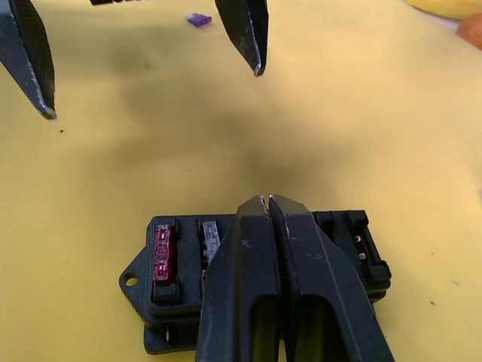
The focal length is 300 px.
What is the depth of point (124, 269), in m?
0.109
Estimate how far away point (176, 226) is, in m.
0.112
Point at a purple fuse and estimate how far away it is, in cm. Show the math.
Pixel: (199, 19)
Edge pixels: (187, 20), (212, 20)
Apparent span = 212 - 187 = 25 px
Physical span: about 2.2 cm
Depth = focal length * physical span / apparent span = 300 * 2.2 / 25 = 26.4 cm
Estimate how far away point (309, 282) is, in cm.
6.0
